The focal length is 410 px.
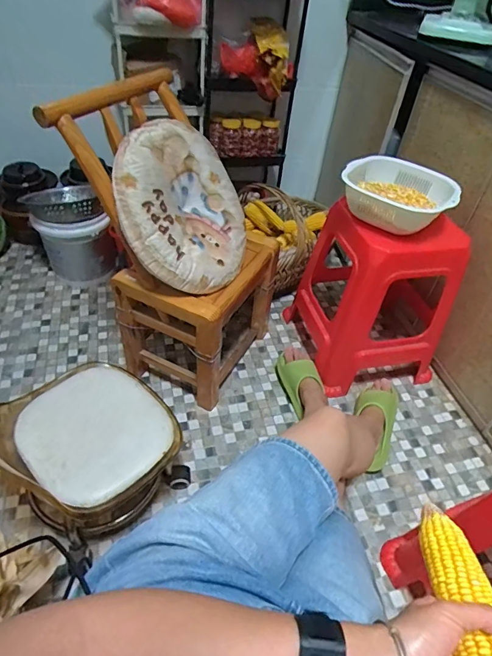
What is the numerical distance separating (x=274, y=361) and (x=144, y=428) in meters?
0.58

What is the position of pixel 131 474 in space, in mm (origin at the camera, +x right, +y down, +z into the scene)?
(-224, 287, 804)

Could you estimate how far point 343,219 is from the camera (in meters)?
1.11

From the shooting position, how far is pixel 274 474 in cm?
55.3

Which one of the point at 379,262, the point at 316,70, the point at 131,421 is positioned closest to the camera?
the point at 131,421

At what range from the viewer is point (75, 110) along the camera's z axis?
32.71 inches

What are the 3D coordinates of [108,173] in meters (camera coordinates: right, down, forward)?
(-0.288, -0.323, 0.859)

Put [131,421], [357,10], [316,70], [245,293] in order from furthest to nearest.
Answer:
[316,70], [357,10], [245,293], [131,421]

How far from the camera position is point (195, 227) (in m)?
0.97

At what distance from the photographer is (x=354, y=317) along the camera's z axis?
1.08m

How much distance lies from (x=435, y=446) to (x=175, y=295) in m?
0.83

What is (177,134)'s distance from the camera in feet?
3.02

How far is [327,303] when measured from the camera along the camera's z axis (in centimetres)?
160.4

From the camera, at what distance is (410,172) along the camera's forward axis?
3.560 ft

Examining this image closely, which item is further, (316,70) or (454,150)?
(316,70)

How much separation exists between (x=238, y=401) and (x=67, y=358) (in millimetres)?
544

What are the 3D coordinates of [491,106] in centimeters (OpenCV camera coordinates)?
(60.3, -54.5, 100.8)

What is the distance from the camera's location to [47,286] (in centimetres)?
153.5

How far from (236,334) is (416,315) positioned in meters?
0.61

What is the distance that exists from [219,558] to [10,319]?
4.075 feet

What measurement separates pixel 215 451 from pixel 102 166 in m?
0.73

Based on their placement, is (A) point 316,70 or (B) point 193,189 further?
(A) point 316,70

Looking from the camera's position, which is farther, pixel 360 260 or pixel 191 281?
pixel 360 260
